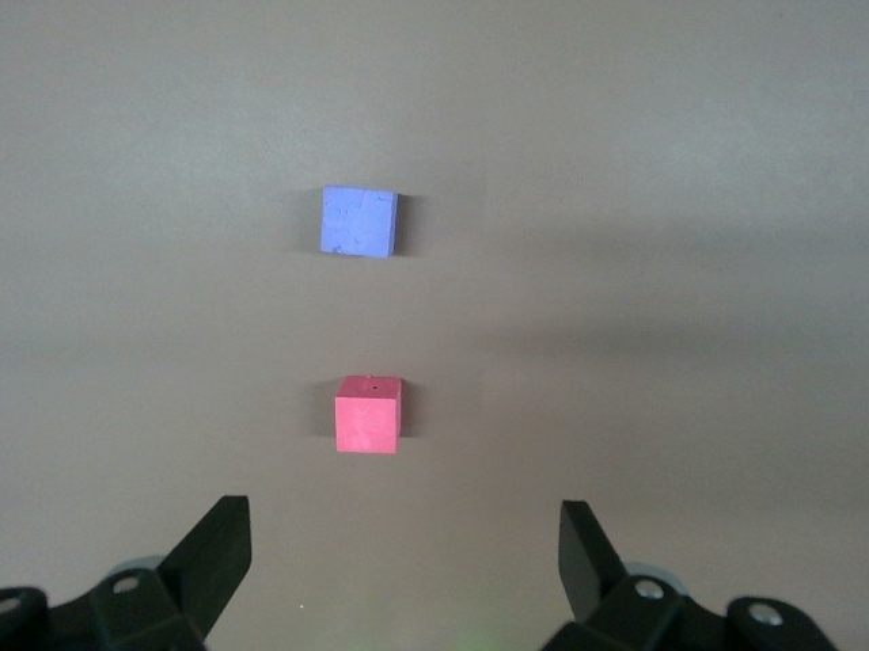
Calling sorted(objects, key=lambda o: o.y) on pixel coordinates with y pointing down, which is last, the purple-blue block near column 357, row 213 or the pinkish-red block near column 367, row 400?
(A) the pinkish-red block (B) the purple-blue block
A

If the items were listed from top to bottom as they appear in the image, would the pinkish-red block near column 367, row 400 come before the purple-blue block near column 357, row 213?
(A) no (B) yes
A

